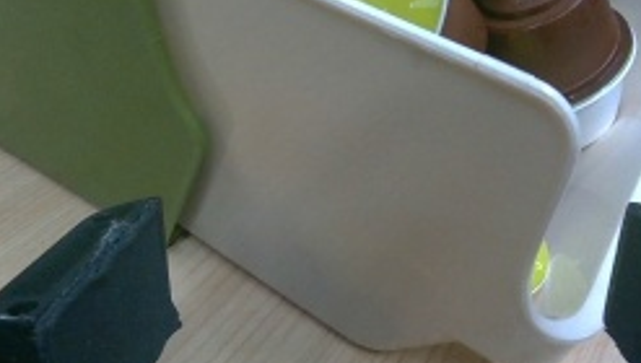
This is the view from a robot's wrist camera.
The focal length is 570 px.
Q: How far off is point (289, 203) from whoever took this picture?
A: 143 millimetres
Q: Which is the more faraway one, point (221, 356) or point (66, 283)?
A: point (221, 356)
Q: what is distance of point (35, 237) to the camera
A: 200 millimetres
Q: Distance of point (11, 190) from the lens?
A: 215 millimetres
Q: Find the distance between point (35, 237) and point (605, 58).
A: 198 millimetres
